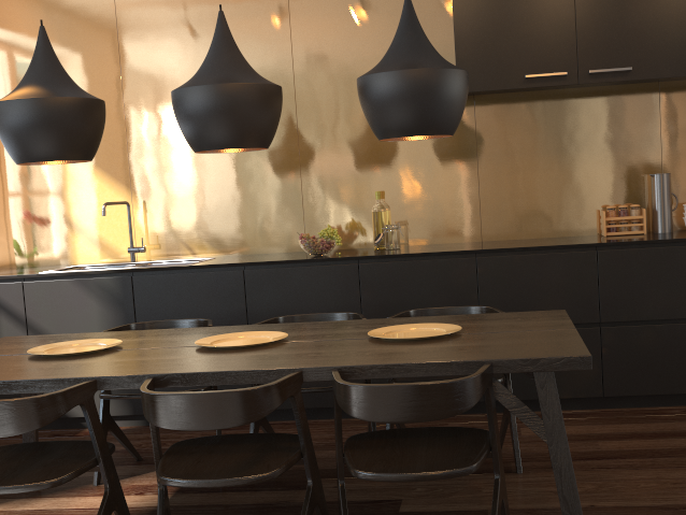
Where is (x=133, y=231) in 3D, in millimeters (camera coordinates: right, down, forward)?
(-1297, -159, 6004)

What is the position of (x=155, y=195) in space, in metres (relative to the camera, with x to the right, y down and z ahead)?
(-1.16, -0.38, 5.97)

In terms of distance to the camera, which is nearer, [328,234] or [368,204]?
[328,234]

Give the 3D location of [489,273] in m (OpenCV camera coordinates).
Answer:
(0.77, 0.09, 4.98)

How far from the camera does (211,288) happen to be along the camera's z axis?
5226 mm

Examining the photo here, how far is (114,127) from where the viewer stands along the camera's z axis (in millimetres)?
5973

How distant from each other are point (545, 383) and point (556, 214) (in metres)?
2.74

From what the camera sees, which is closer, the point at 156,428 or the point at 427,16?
the point at 156,428

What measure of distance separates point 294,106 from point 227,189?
2.14 feet

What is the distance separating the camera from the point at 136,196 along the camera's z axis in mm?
5986

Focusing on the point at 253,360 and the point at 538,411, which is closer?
the point at 253,360

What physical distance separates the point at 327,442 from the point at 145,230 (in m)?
2.02

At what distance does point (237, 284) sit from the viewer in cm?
520

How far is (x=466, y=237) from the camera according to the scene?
18.7 ft

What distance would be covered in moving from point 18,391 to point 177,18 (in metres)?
3.26

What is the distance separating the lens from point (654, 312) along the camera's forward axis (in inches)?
191

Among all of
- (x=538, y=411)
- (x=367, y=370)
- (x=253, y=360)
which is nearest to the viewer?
(x=367, y=370)

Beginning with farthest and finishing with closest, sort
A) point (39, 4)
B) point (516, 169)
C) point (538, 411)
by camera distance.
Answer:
point (39, 4)
point (516, 169)
point (538, 411)

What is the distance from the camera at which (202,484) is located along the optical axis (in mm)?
2888

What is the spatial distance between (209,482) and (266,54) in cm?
348

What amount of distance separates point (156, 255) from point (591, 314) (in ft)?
8.88

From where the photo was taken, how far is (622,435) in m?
4.42

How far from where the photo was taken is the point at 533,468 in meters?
4.03
